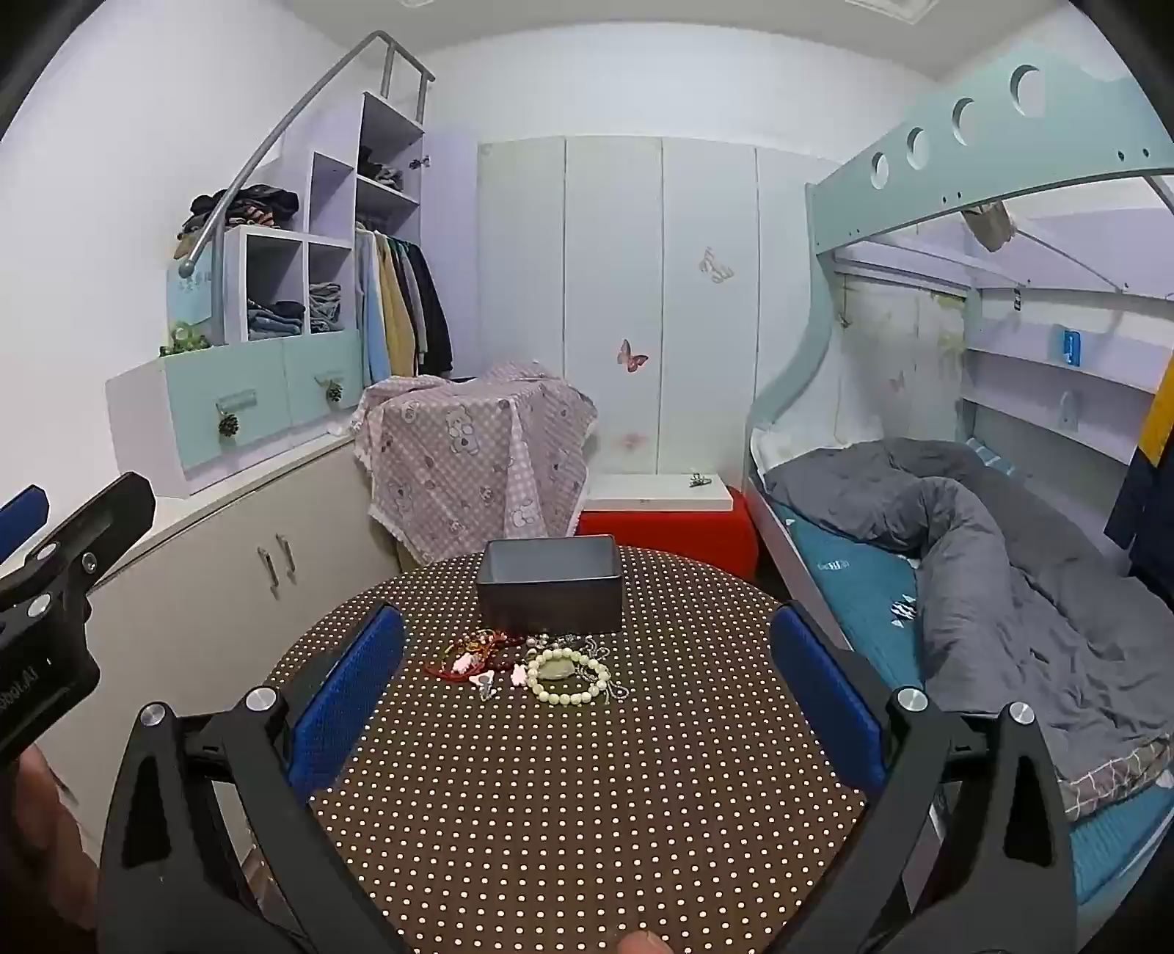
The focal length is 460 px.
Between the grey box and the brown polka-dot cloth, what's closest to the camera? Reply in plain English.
Should be the brown polka-dot cloth.
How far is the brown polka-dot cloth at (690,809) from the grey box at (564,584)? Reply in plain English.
Estimated: 24.0 centimeters.
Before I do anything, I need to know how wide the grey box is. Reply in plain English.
14.0 centimeters or so.
